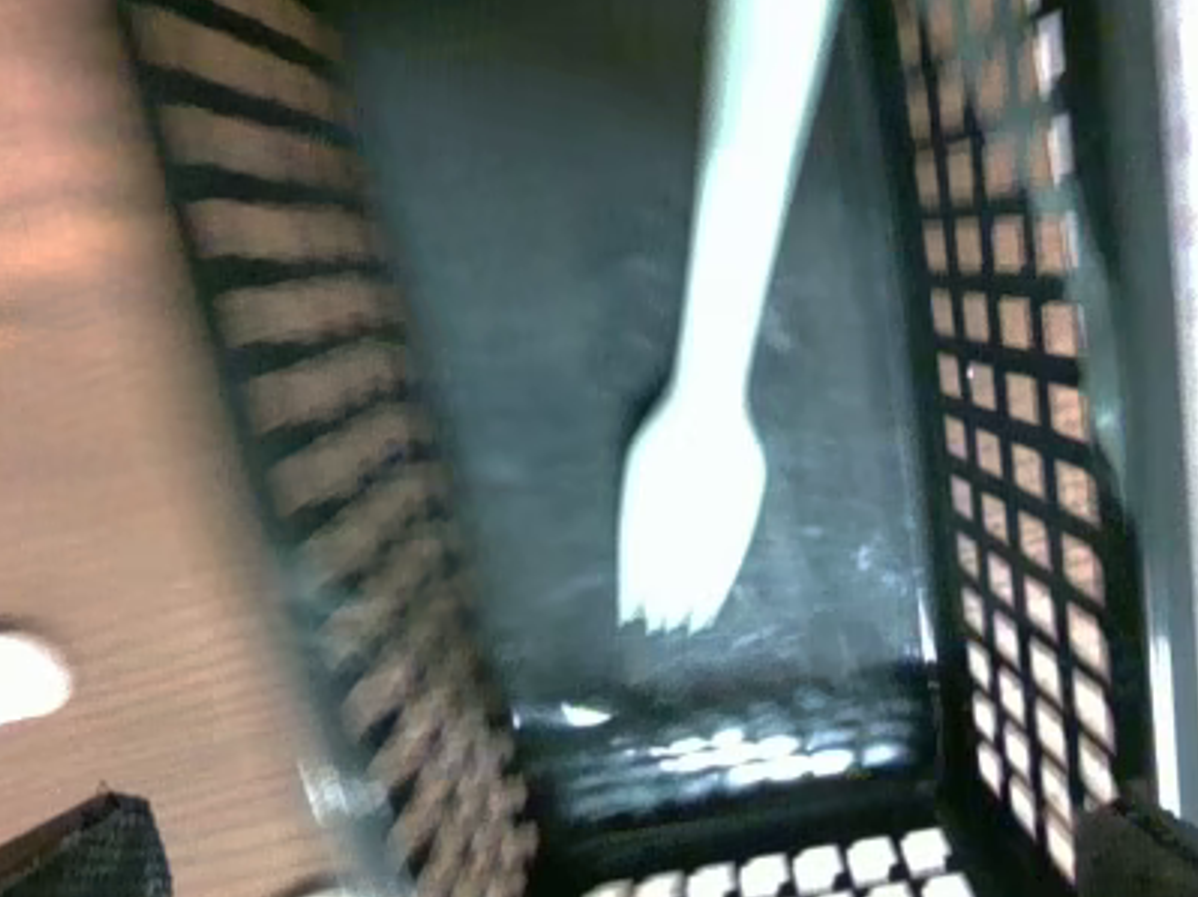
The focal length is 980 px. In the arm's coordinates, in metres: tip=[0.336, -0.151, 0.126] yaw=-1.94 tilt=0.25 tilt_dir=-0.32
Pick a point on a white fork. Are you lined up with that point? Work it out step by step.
White fork: at (695, 463)
Where the gripper would land: (607, 530)
Gap right in the image ≈ 0.019 m
Gap up in the image ≈ 0.017 m
Image right, in the arm's axes = (cos(yaw), sin(yaw)) = (cos(-1.94), sin(-1.94)) = (-0.361, -0.933)
Image up, in the arm's axes = (-sin(yaw), cos(yaw)) = (0.933, -0.361)
Move = gap right × image right + gap up × image up = 0.019 × (-0.361, -0.933) + 0.017 × (0.933, -0.361) = (0.009, -0.024) m
New position = tip + move = (0.336, -0.151) + (0.009, -0.024) = (0.345, -0.175) m
Length of the move = √(0.009² + (-0.024)²) = 0.026 m
Lined up (within 0.02 m)? 0.026 ≥ 0.02, so no
